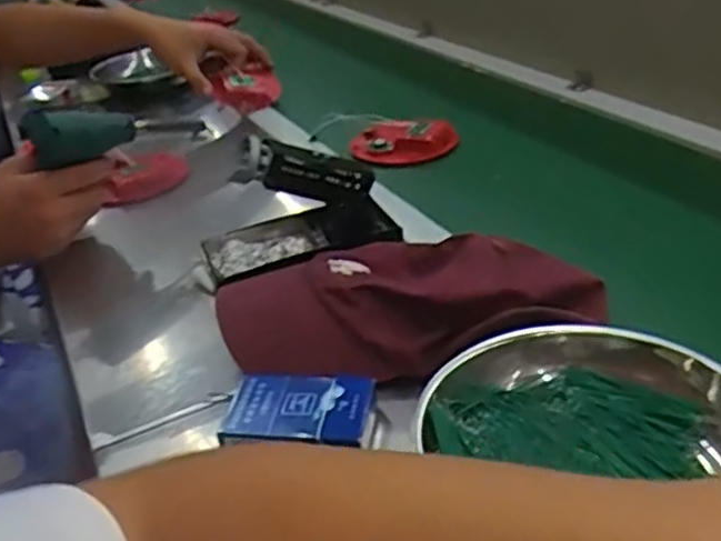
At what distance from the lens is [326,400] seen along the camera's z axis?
0.46m

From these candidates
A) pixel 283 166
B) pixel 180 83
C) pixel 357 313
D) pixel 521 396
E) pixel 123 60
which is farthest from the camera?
pixel 123 60

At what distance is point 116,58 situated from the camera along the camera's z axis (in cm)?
129.6

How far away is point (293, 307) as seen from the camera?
0.52 metres

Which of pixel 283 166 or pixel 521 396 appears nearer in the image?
pixel 521 396

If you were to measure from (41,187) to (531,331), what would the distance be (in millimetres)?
475

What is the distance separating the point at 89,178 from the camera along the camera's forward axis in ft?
2.45

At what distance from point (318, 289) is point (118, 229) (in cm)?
75.8

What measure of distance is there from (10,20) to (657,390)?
1.06 metres

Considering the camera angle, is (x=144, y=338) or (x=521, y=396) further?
(x=144, y=338)

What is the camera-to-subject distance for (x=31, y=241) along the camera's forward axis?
70.5 cm

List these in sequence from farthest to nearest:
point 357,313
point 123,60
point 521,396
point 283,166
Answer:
point 123,60, point 283,166, point 357,313, point 521,396

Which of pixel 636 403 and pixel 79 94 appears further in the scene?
pixel 79 94

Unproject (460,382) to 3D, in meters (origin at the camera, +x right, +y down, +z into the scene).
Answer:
(0.061, 0.069, 0.458)

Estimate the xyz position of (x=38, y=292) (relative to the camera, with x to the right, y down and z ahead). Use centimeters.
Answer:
(-45.9, 3.2, 104.0)

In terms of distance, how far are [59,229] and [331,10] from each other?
108.1cm

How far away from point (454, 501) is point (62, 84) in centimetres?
121.7

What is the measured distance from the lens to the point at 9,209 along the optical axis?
0.67 meters

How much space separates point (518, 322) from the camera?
491mm

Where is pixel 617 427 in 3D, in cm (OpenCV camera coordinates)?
(15.0, 9.1, 44.1)

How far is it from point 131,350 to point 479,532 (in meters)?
0.61

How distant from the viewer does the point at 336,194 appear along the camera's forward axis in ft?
2.17

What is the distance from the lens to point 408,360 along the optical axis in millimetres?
501
